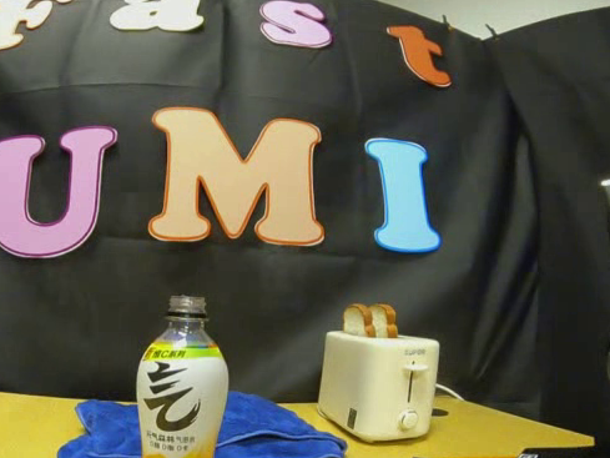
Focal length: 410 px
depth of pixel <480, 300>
84 cm, roughly.
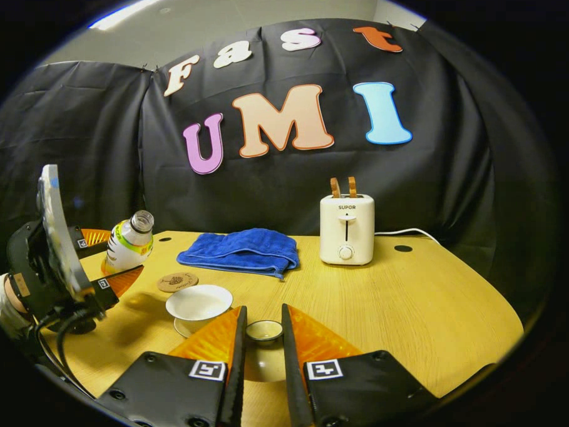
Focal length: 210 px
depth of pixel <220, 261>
46 cm, roughly.
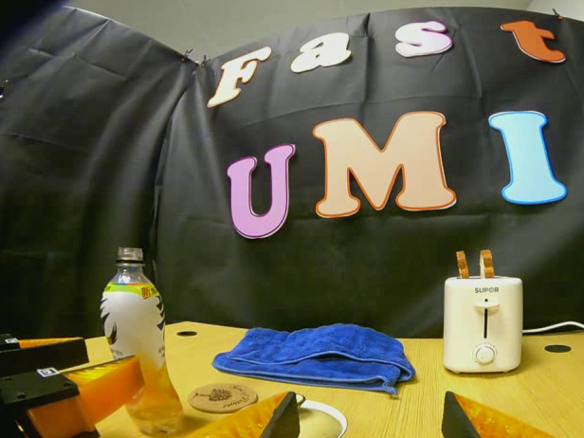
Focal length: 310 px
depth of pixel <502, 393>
25 cm, roughly.
